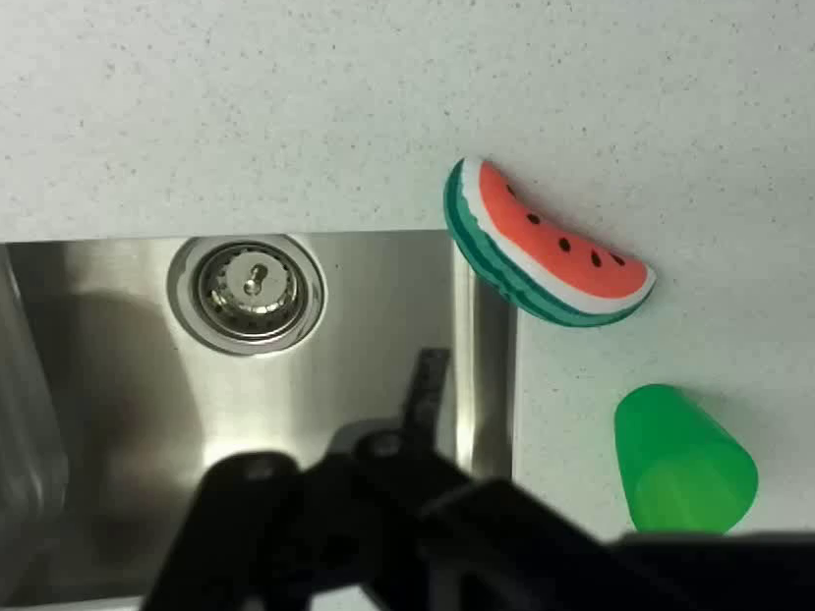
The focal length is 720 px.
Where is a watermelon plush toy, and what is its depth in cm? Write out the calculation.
Position in the image: (548, 254)
Endpoints: (443, 195), (628, 315)
Span in pixels = √((628 - 443)² + (315 - 195)²) = 221 px
Actual span ≈ 12.1 cm
Depth = focal length × actual span / span in pixels = 720 × 12.1 / 221 = 39.4 cm
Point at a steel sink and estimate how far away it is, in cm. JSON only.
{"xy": [374, 328], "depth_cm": 60.8}
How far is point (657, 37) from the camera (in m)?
0.38
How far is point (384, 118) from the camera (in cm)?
38.2
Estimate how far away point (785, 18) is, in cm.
38.8
